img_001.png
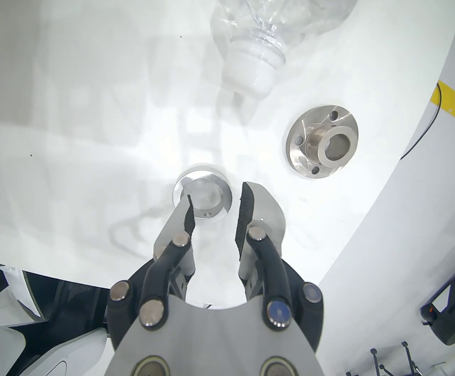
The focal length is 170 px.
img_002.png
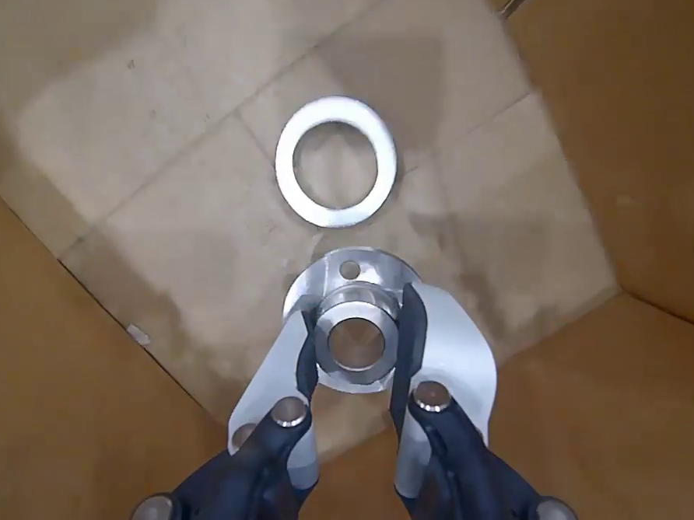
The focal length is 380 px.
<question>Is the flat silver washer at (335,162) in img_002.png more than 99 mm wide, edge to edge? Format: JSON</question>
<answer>{"value": false}</answer>
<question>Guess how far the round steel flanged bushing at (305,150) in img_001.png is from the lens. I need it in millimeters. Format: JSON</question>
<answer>{"value_mm": 136}</answer>
